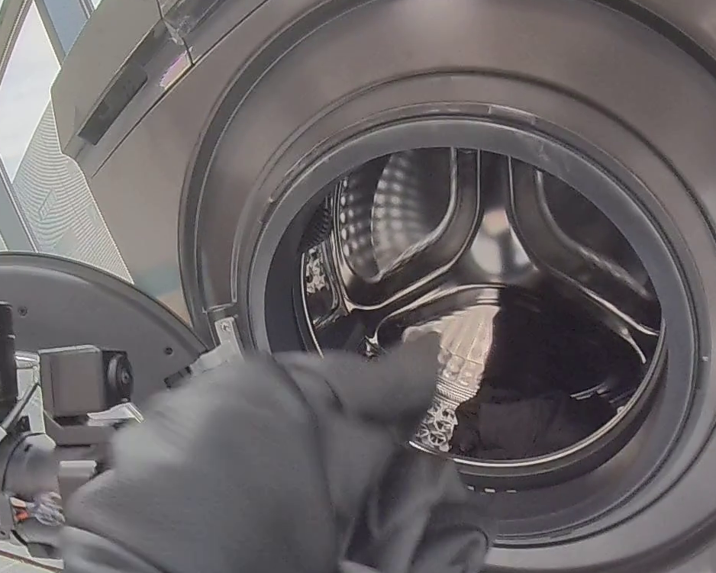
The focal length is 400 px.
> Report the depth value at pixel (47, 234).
About 177.6 centimeters.
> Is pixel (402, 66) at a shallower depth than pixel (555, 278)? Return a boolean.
True
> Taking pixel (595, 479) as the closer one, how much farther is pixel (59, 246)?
Estimated 145.9 centimeters.
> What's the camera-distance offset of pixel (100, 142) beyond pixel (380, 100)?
9.9 centimeters behind.
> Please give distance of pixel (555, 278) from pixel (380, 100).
It's about 35.6 centimeters.
